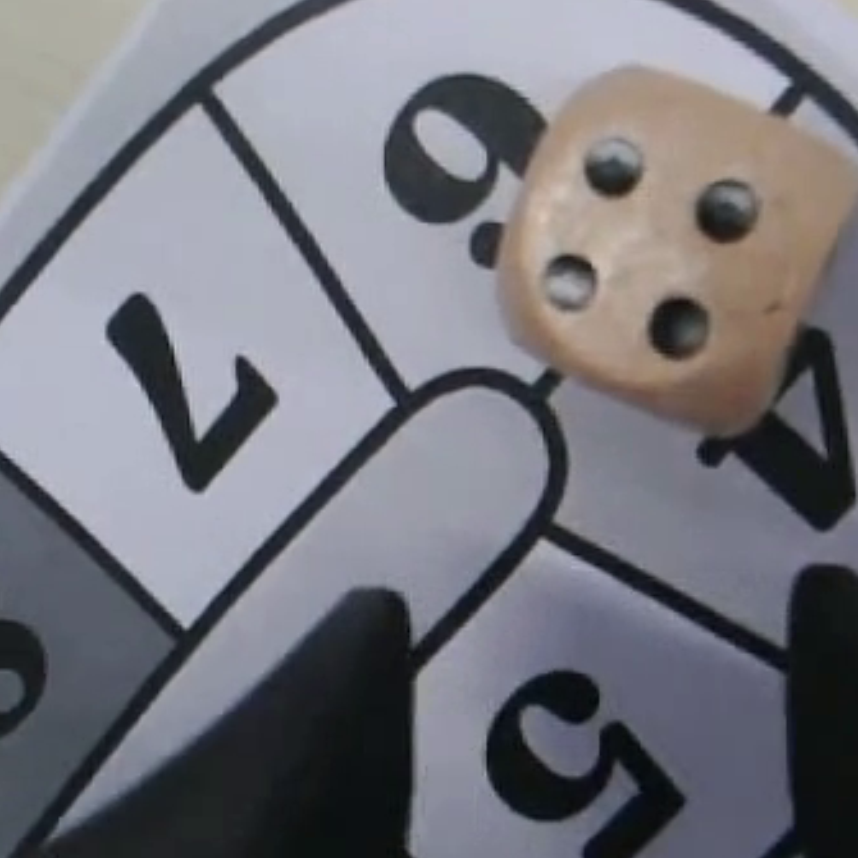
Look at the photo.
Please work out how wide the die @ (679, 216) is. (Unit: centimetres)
2.9cm
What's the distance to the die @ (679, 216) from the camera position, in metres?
0.116m
